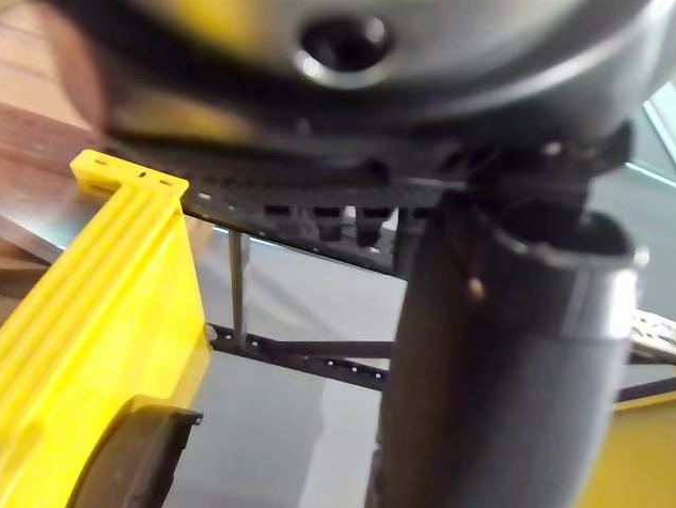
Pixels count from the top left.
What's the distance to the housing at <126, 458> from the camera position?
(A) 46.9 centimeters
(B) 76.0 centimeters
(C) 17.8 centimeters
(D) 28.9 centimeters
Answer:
(D)
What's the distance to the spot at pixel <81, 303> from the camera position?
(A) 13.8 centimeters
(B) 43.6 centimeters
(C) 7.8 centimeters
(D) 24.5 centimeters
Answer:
(D)
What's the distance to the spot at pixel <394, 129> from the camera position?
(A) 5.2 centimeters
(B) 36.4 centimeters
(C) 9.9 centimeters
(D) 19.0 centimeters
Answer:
(A)
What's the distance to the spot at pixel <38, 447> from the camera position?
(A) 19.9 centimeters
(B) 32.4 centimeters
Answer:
(A)
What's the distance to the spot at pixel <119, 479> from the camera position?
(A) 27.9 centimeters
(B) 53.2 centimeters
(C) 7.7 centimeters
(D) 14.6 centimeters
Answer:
(A)
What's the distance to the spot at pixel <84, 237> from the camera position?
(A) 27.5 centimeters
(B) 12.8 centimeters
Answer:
(A)
